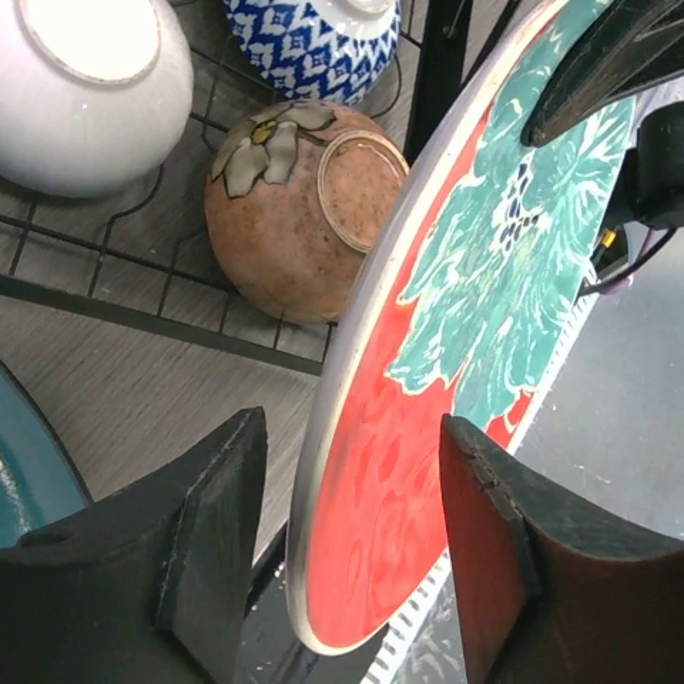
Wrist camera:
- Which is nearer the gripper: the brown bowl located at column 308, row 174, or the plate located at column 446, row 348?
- the plate
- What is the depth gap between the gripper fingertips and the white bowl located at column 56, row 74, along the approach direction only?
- 6.1 inches
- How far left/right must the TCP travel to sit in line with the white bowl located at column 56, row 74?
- left by 4.6 inches
